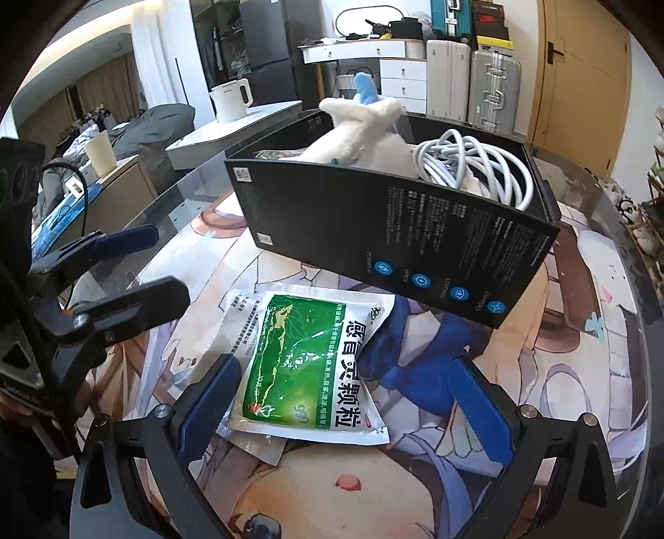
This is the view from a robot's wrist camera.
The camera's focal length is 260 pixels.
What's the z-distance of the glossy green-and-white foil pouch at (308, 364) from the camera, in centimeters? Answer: Looks like 10.6 centimeters.
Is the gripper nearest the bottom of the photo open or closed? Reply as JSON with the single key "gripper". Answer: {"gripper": "open"}
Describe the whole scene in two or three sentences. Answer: A round table covered with a colourful anime-style picture holds a green and white packet and an open black box with a white plush and a coiled white cable in it. Black gripper jaws with blue pads reach in from the bottom, and another gripper is at the left. Behind the table are suitcases, white drawers, a white kettle and a wooden door.
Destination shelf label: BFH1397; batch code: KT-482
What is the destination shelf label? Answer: The destination shelf label is BFH1397.
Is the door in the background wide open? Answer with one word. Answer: No
